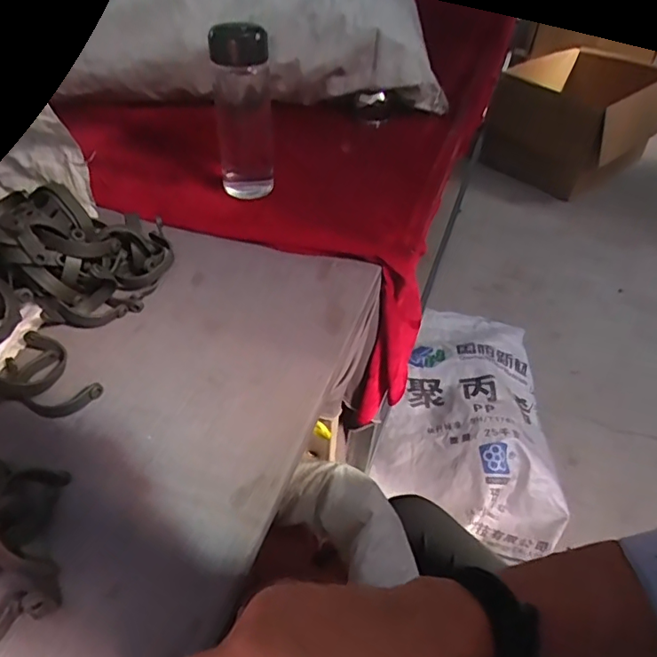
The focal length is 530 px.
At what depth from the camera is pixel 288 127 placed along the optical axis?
37.13 inches

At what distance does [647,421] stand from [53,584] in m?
1.482

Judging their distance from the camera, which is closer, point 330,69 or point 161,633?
point 161,633

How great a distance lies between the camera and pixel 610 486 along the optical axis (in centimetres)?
125.5

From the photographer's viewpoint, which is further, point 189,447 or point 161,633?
point 189,447

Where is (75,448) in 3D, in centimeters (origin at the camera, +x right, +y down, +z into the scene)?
(-21.4, 10.2, 44.6)

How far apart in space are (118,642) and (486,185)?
100.88 inches

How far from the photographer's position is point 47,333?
0.538 m

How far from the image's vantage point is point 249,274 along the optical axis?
0.633m

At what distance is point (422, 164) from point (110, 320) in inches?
20.88

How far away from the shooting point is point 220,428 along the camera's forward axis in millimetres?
464

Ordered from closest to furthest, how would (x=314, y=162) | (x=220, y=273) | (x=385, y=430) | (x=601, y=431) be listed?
(x=220, y=273) < (x=314, y=162) < (x=385, y=430) < (x=601, y=431)

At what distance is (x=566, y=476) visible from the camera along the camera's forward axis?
1277mm

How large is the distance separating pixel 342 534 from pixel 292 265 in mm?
315

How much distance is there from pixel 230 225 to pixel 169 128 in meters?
0.392

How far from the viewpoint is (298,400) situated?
0.494 metres

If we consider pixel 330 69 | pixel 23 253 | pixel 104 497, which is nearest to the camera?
pixel 104 497

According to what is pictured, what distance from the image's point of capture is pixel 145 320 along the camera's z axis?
56.3 centimetres

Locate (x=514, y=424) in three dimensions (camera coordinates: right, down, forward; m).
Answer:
(0.425, 0.220, 1.207)

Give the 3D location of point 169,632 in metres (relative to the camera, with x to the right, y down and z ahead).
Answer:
(-0.106, 0.201, 0.350)

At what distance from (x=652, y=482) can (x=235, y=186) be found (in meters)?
1.183

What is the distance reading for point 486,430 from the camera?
1.180 meters

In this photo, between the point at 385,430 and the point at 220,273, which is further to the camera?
the point at 385,430
